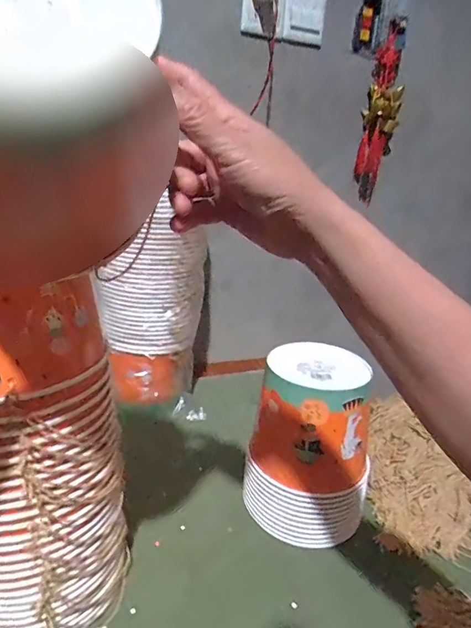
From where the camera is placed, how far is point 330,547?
20.77 inches

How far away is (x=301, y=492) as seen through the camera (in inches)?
20.03

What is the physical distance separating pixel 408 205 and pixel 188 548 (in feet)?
3.99

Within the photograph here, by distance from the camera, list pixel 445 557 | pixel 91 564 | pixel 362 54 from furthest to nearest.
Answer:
pixel 362 54
pixel 445 557
pixel 91 564

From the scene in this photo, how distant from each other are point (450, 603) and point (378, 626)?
84mm

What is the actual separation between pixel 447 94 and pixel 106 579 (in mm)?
1022

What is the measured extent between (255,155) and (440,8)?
831 millimetres

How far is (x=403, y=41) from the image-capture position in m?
0.90

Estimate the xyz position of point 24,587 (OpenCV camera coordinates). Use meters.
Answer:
(-0.182, 0.236, 0.369)

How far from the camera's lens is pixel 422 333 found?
24.8cm

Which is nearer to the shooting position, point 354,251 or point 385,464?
point 354,251

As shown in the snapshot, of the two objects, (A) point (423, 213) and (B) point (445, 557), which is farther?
(A) point (423, 213)

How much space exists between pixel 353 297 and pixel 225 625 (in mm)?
389

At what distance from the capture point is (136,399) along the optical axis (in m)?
0.72

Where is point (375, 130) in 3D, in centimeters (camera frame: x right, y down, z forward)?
(30.0, -39.3, 91.9)

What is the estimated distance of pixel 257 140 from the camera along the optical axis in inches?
9.70

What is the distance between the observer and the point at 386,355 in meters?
0.27

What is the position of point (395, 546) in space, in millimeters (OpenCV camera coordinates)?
(198, 287, 528)

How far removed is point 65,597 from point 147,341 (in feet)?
1.26

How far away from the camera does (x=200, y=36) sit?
852 millimetres

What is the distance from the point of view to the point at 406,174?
4.154 feet

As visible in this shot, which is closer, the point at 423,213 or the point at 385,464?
the point at 385,464

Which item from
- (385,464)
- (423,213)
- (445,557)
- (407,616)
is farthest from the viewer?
(423,213)
